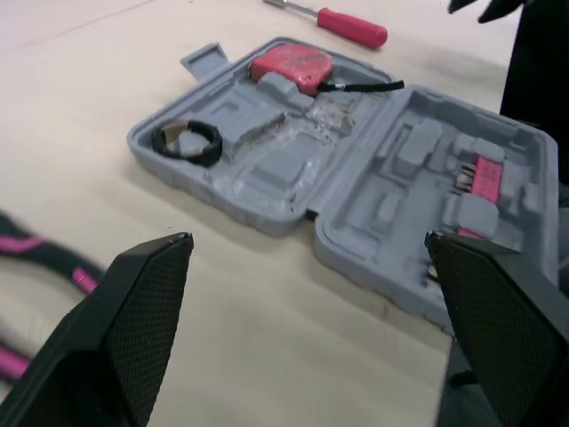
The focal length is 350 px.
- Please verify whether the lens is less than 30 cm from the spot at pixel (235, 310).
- Yep
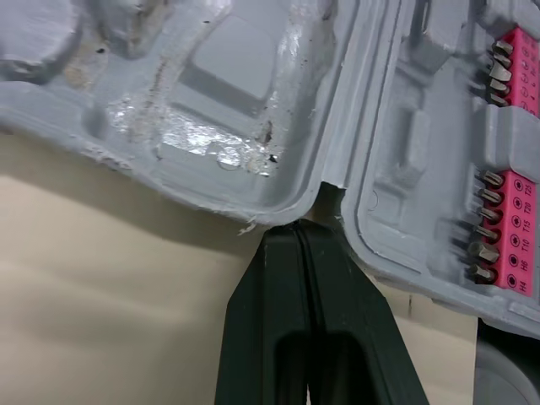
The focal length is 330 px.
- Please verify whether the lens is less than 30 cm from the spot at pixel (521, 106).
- Yep
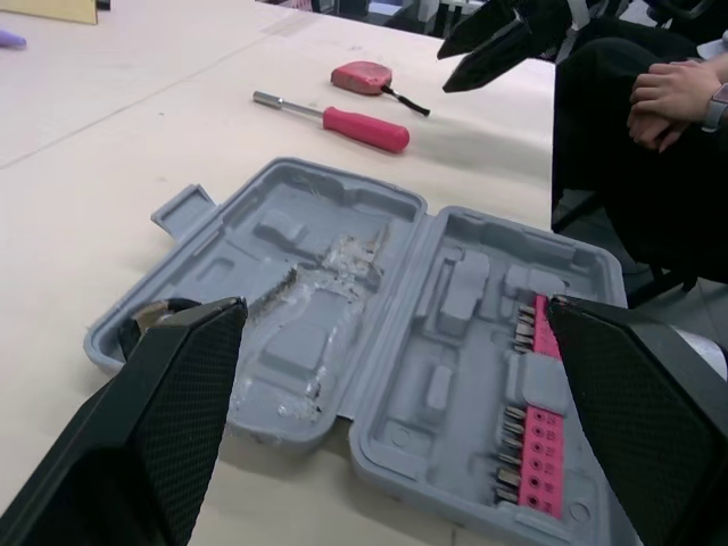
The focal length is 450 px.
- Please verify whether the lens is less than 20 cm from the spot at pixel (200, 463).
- Yep
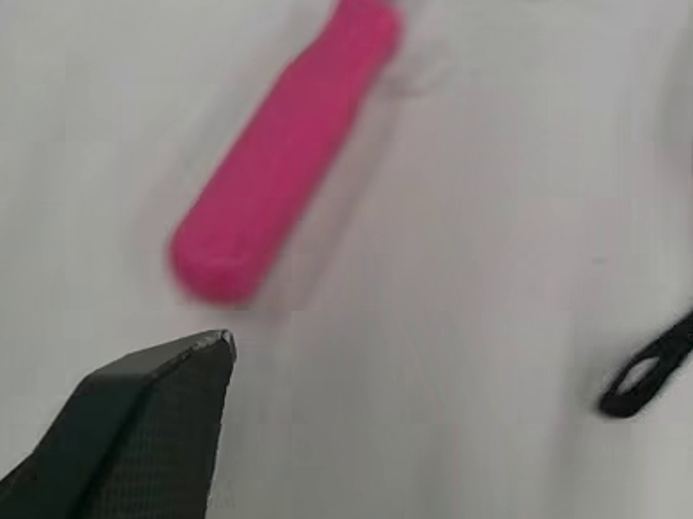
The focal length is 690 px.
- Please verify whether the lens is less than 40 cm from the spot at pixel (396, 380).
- Yep
